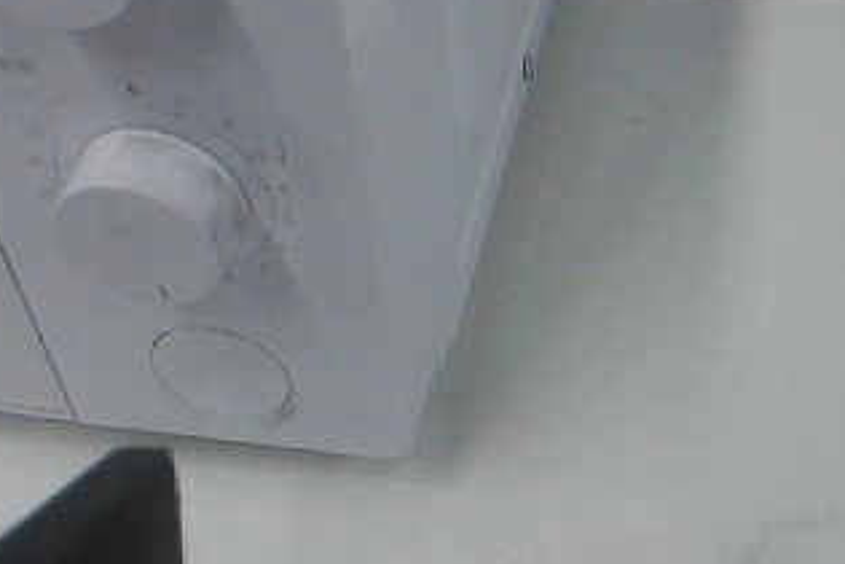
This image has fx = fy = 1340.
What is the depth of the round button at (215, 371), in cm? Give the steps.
Actual size ~ 3.6 cm
Opposite edges: (150, 355), (291, 390)
Apparent size = sqrt((291 - 150)**2 + (390 - 355)**2) = 145 px
Depth = focal length * actual size / apparent size = 1340 * 3.6 / 145 = 33.3 cm
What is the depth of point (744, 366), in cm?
39.1
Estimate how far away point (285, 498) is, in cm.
36.1
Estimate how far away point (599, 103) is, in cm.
47.9
